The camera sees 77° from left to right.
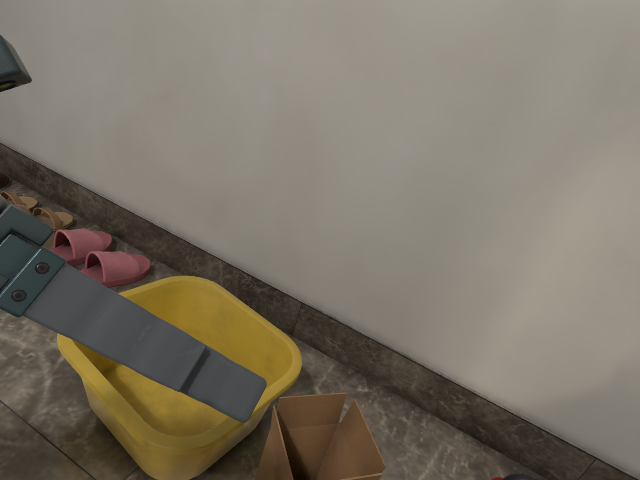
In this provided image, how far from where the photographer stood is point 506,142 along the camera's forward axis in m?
0.698

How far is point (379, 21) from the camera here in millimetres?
730

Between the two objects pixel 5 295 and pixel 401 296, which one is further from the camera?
pixel 401 296

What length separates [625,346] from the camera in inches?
27.96

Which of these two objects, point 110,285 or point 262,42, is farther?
point 110,285

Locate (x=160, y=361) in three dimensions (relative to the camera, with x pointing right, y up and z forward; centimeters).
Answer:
(-7.4, -5.7, 18.8)

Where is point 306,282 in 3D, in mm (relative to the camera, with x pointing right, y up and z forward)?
(-32, -102, 968)

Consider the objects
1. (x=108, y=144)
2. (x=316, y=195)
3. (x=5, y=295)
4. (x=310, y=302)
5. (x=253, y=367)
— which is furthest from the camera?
(x=108, y=144)

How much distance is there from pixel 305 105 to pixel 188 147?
1.126ft

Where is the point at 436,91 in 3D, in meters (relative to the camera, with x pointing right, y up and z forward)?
(0.208, 0.266, 0.723)

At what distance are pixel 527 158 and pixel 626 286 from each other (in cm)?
27.2

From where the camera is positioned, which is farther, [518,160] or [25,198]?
[25,198]

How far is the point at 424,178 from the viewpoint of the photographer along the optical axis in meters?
0.776

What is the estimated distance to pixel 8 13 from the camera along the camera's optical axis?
1144 millimetres

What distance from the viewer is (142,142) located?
1065 mm

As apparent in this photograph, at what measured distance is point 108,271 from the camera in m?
0.978

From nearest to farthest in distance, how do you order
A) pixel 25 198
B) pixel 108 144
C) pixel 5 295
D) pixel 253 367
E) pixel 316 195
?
pixel 5 295 < pixel 253 367 < pixel 316 195 < pixel 108 144 < pixel 25 198

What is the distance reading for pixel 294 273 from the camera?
3.199ft

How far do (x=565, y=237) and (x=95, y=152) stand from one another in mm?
1186

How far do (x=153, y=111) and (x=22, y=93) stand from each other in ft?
1.742

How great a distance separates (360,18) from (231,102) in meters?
0.337

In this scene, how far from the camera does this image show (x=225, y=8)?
85.2 centimetres

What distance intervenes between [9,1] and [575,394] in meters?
1.698
